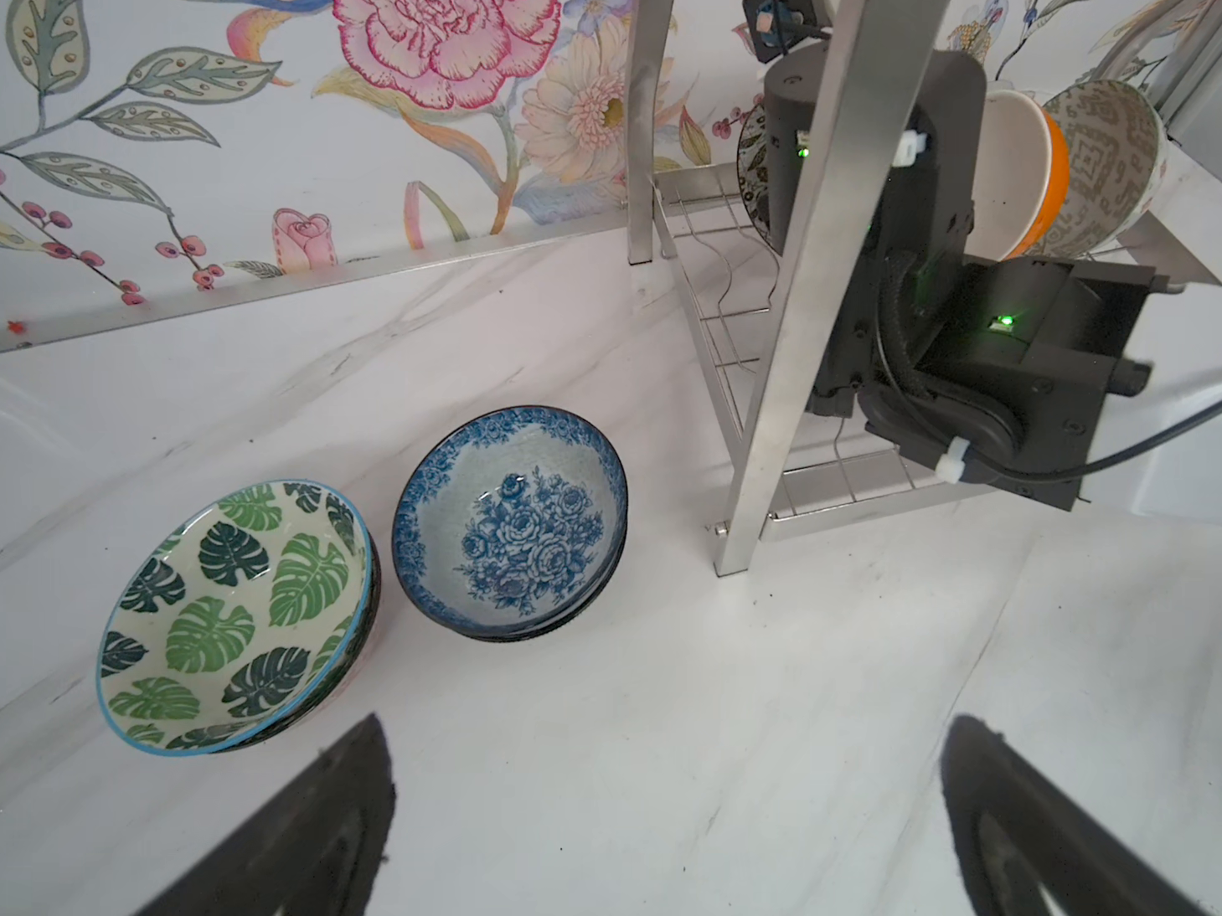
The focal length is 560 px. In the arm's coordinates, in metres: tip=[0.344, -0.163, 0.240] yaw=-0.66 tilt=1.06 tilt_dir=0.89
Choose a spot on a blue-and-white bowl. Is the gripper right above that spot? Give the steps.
Blue-and-white bowl: at (511, 521)
Spot straight below the gripper: (654, 804)
Error right in the image ~ -0.084 m
Error up in the image ~ 0.130 m
Image right, in the arm's axes = (cos(yaw), sin(yaw)) = (cos(-0.66), sin(-0.66)) = (0.790, -0.613)
Image up, in the arm's axes = (-sin(yaw), cos(yaw)) = (0.613, 0.790)
Move = error right * image right + error up * image up = -0.084 * (0.790, -0.613) + 0.130 * (0.613, 0.790) = (0.013, 0.154) m
New position = tip + move = (0.344, -0.163) + (0.013, 0.154) = (0.357, -0.009) m
Distance to move = sqrt(0.013**2 + 0.154**2) = 0.155 m
Lined up (within 0.02 m)? 0.155 >= 0.02, so no
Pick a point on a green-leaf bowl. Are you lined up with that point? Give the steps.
Green-leaf bowl: at (237, 617)
Spot straight below the gripper: (654, 804)
Error right in the image ~ -0.222 m
Error up in the image ~ 0.079 m
Image right, in the arm's axes = (cos(yaw), sin(yaw)) = (cos(-0.66), sin(-0.66)) = (0.790, -0.613)
Image up, in the arm's axes = (-sin(yaw), cos(yaw)) = (0.613, 0.790)
Move = error right * image right + error up * image up = -0.222 * (0.790, -0.613) + 0.079 * (0.613, 0.790) = (-0.127, 0.198) m
New position = tip + move = (0.344, -0.163) + (-0.127, 0.198) = (0.217, 0.035) m
Distance to move = sqrt((-0.127)**2 + 0.198**2) = 0.235 m
Lined up (within 0.02 m)? 0.235 >= 0.02, so no
